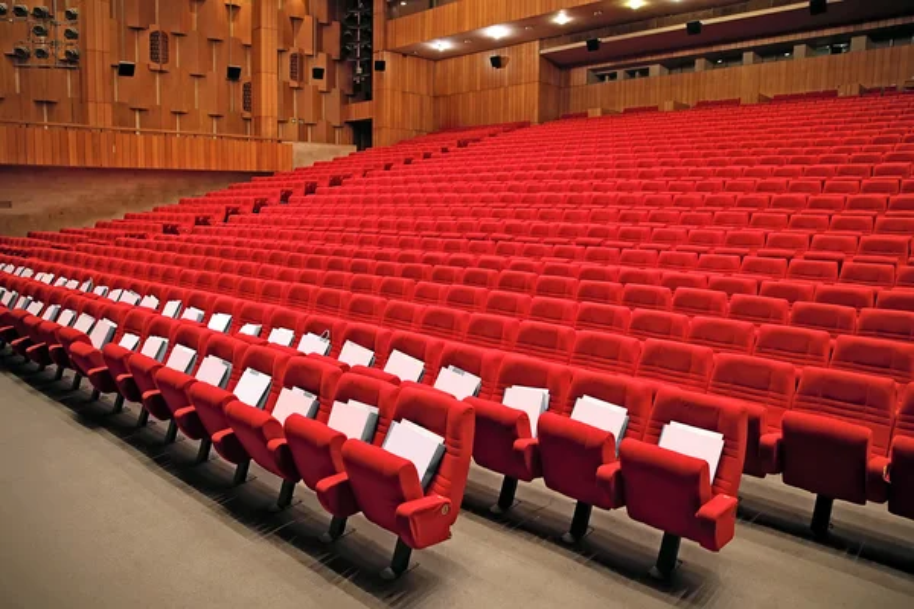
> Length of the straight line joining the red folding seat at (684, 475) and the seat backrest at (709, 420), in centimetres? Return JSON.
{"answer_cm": 50}
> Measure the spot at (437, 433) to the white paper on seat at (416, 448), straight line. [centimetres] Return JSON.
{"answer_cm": 13}
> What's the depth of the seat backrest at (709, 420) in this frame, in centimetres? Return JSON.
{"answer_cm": 463}
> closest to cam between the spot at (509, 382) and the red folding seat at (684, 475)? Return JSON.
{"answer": "red folding seat at (684, 475)"}
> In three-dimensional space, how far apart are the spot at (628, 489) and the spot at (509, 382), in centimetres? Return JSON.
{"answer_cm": 119}
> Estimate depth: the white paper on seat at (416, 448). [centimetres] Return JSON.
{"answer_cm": 459}
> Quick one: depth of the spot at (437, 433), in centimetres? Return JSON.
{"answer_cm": 464}
